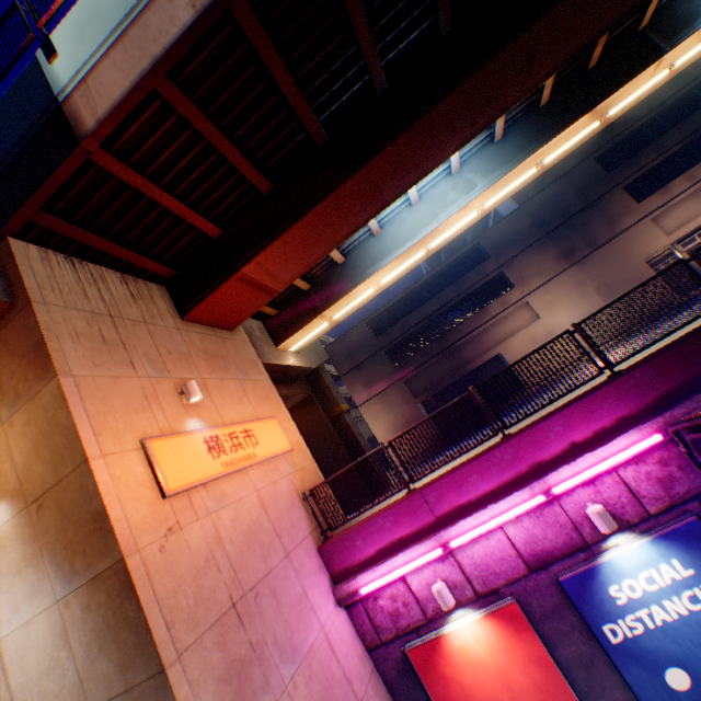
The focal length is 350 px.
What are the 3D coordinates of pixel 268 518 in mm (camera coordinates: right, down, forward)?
(-1789, 3686, 7684)

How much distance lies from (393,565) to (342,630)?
174 centimetres

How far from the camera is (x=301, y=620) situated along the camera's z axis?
678cm

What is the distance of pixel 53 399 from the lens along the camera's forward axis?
5617 millimetres

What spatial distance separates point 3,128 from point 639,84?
17912 mm

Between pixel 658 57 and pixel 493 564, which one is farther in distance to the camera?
pixel 658 57

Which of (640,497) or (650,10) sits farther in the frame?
(650,10)

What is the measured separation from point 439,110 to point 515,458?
7756 millimetres

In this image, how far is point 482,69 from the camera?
7.48 meters

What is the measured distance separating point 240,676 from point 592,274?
29469 mm

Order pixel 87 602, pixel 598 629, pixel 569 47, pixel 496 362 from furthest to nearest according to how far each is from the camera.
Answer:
pixel 496 362
pixel 569 47
pixel 598 629
pixel 87 602

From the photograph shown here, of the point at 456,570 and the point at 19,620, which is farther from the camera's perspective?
the point at 456,570

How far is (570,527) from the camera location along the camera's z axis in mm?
6805

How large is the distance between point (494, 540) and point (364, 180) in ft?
28.0

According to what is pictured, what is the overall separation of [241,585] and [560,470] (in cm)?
627

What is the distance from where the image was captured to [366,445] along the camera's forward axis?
18672 millimetres

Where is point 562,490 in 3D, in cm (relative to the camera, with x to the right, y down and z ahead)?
(409, 269, 676)

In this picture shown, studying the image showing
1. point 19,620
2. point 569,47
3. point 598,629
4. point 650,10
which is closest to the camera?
point 19,620

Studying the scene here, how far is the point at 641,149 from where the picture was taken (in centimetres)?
2562

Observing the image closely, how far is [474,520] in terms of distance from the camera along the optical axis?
720 centimetres

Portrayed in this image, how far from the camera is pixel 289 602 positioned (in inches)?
267

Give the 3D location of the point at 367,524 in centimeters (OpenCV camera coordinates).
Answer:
(39, 401, 809)

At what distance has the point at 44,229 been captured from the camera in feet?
24.0
